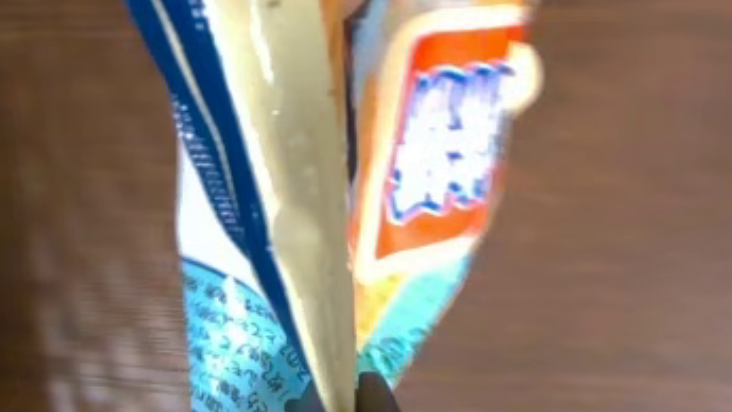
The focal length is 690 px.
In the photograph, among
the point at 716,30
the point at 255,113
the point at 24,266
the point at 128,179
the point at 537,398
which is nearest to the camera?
the point at 255,113

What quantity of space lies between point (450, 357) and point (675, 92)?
129 millimetres

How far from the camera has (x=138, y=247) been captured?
1.017ft

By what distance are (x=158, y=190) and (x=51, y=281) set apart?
8.2 cm

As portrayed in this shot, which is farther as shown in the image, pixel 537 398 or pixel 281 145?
pixel 537 398

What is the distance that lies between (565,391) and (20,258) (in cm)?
25.8

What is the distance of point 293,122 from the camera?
7.4 cm

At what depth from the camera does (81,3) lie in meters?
0.286

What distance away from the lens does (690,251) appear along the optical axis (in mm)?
239

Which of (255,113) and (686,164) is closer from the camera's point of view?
(255,113)

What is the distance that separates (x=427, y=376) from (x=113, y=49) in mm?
189

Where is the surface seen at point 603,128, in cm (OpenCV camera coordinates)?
(8.1, -2.7, 23.6)

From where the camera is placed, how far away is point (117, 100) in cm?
29.3

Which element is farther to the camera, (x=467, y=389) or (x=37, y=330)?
(x=37, y=330)

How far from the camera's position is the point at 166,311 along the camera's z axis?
0.314m

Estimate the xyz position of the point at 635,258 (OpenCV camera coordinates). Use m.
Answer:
(0.095, 0.018, 0.245)

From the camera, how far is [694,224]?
9.28 inches

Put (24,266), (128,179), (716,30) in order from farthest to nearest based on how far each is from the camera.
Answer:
1. (24,266)
2. (128,179)
3. (716,30)

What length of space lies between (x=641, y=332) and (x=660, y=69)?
0.308 feet

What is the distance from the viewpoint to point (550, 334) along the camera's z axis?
0.859 feet

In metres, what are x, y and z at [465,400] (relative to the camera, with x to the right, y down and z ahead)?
(0.040, 0.077, 0.280)

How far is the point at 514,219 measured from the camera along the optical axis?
0.834 feet

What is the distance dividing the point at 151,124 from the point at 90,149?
0.036 meters
